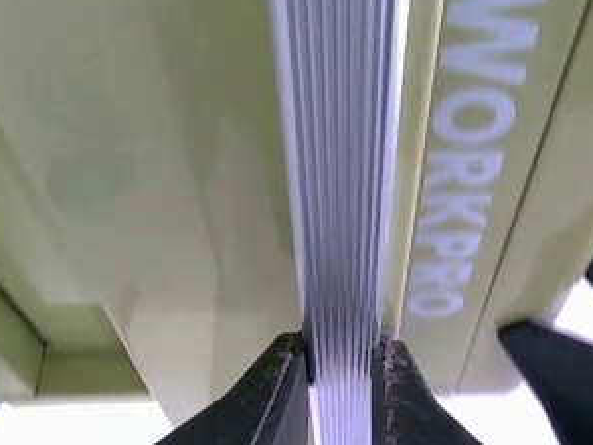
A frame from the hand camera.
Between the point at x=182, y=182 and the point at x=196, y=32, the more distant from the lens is the point at x=182, y=182.
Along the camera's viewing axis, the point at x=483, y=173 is 17.6 centimetres out.
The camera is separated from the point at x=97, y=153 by 15.5 centimetres.
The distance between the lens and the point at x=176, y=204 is 16.8 centimetres.
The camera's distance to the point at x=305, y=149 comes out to 9.8 centimetres.
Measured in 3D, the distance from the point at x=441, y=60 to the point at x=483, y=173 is 3.9 centimetres.
